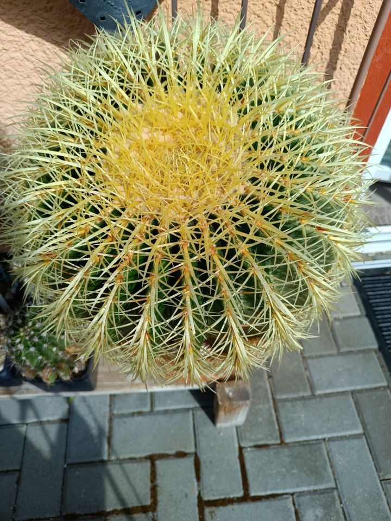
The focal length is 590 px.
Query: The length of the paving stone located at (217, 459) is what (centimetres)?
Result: 16.7 centimetres
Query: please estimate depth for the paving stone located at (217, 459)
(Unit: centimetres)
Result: 109.0 centimetres
